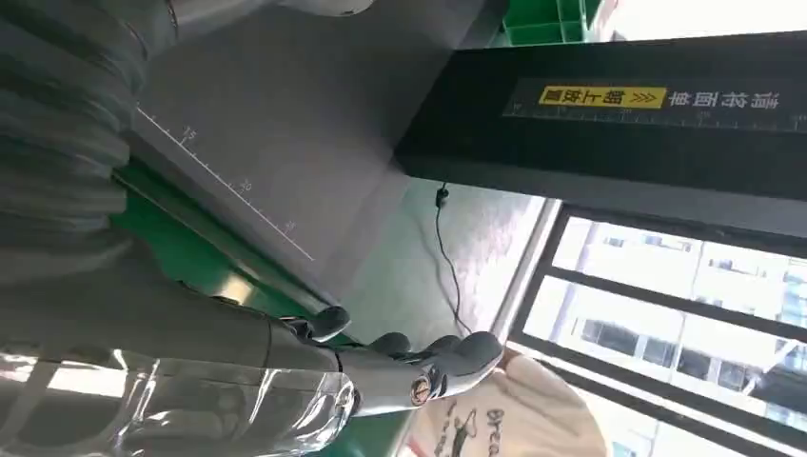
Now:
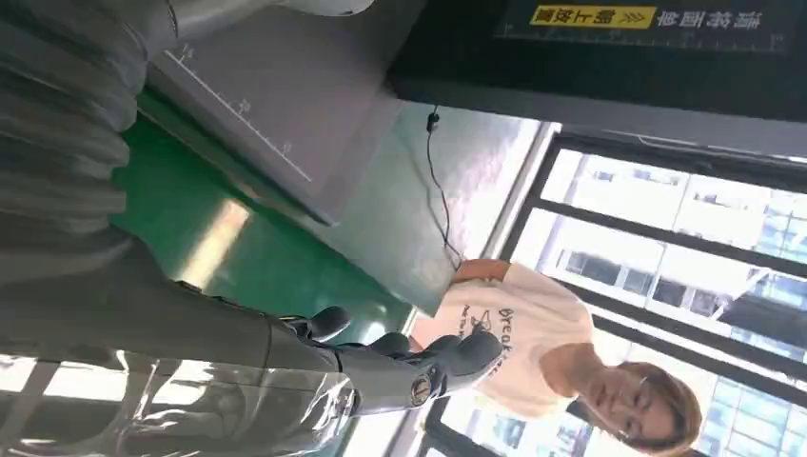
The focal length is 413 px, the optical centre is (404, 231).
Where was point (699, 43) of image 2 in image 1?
[716, 123]
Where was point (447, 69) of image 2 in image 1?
[456, 146]
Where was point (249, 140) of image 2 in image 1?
[250, 220]
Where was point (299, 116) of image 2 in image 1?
[303, 195]
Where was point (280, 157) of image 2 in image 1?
[281, 237]
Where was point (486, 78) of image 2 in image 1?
[496, 156]
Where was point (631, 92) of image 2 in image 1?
[649, 172]
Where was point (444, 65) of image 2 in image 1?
[453, 143]
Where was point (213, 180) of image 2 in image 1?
[214, 257]
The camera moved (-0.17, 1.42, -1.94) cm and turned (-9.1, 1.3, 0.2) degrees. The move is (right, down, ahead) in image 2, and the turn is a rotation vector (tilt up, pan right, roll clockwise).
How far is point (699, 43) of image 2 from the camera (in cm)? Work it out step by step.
Match in image 1: (716, 123)
Lens distortion: small
Without the rotation = (716, 123) rotated by (9.1, -1.3, -0.2) degrees = (718, 51)
Shift in x = 718 - 699 = 19 px
Pixels from centre = 718 - 404 = 314 px
Depth = (focal length × move right - pixels from centre × move ahead) / shift = (413 × (-0.17) - 314 × (-1.94)) / 19 = (-70.21 - (-609.16)) / 19 = 538.95 / 19 = 28.4 cm
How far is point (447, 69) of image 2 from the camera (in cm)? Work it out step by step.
Match in image 1: (456, 146)
Lens distortion: small
Without the rotation = (456, 146) rotated by (9.1, -1.3, -0.2) degrees = (448, 75)
Shift in y = 75 - 69 = 6 px, too small to triangulate
Depth ≈ 37.3 cm
